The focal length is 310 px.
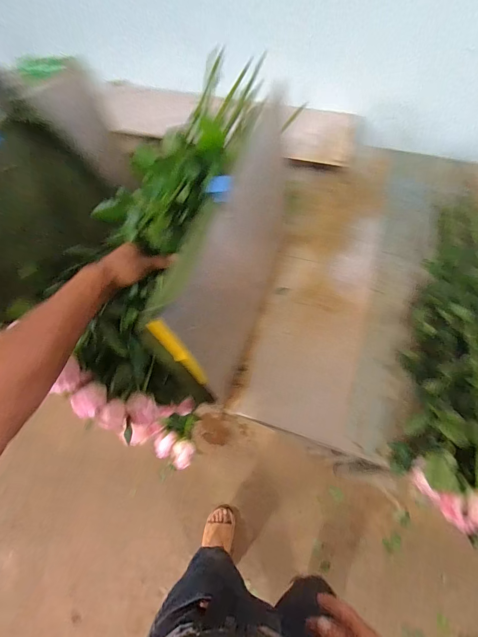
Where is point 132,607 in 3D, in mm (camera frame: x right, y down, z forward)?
(-363, 984, 1039)

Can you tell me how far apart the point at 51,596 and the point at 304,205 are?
5.242 ft

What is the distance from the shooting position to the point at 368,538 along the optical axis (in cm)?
115.3

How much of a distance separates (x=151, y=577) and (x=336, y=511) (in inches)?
28.30

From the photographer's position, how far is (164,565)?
1.128m

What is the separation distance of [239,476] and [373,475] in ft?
1.782

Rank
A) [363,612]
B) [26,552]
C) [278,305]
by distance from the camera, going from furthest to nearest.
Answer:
[26,552] → [363,612] → [278,305]

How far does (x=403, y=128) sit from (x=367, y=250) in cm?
90.7

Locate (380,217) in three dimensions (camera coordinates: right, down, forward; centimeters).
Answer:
(40.9, -29.3, 88.2)

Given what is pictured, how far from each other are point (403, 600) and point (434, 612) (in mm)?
97

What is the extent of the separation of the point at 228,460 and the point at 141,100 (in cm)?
143.5

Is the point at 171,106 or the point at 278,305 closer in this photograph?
the point at 278,305

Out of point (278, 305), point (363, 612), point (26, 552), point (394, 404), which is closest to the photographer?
point (394, 404)

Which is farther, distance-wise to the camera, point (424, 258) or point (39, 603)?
point (39, 603)

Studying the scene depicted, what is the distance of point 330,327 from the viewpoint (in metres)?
0.718

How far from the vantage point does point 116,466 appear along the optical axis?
4.265 ft

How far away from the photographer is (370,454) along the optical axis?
0.604 metres

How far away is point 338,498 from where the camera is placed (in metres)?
1.193

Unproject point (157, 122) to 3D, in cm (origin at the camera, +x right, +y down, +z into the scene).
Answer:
(-29.7, -71.6, 111.2)

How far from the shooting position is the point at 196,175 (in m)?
0.539

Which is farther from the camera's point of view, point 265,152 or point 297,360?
point 265,152

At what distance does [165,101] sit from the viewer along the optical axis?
108.3 cm

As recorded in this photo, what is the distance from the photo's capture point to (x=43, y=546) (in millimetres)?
1172
